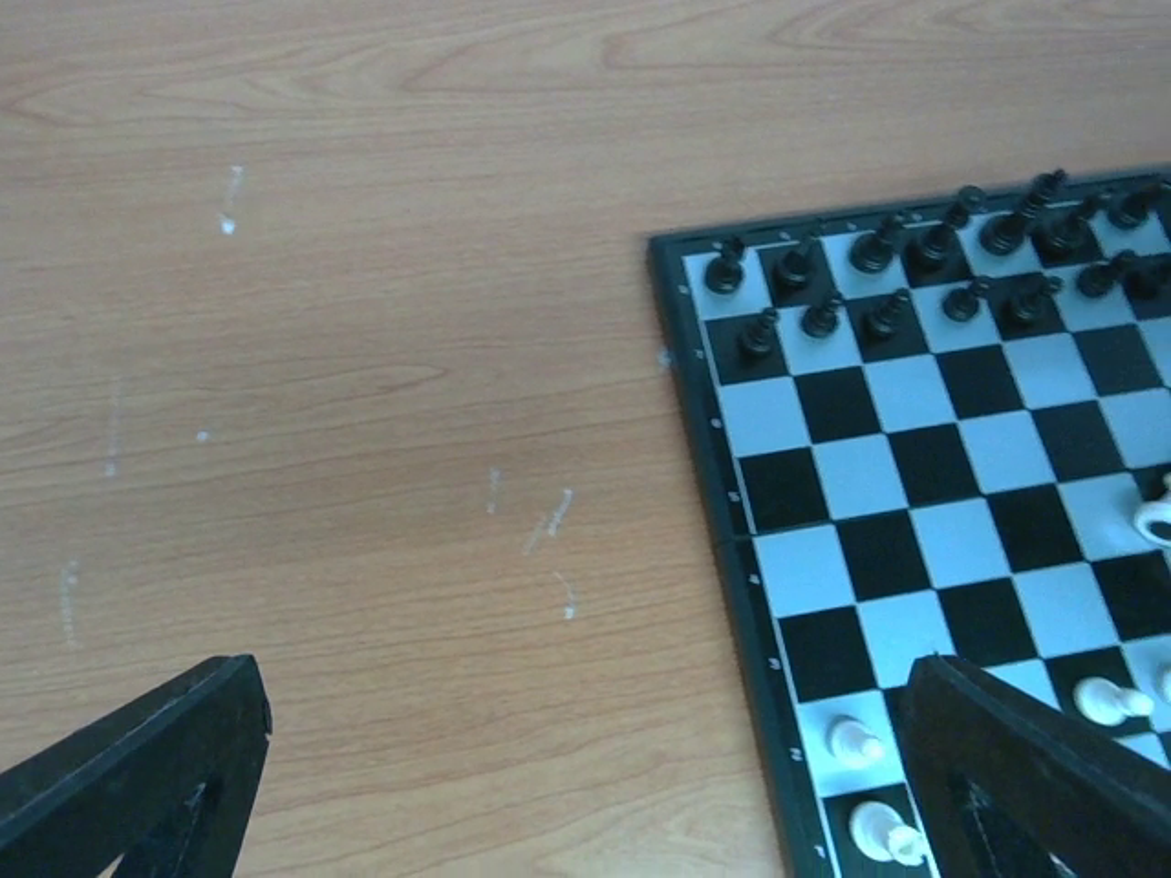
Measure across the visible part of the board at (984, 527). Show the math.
Physical span ~ 17.2 cm
Edge pixels: (718, 564), (1139, 506)
Apparent span = sqrt((1139 - 718)**2 + (564 - 506)**2) = 425 px
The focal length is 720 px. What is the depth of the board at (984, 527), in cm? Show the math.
Distance from the camera = focal length * physical span / apparent span = 720 * 17.2 / 425 = 29.1 cm
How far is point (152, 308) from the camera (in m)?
0.329
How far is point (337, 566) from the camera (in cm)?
29.1
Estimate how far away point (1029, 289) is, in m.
0.302
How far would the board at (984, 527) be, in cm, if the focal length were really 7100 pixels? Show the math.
Distance from the camera = focal length * physical span / apparent span = 7100 * 17.2 / 425 = 287.3 cm
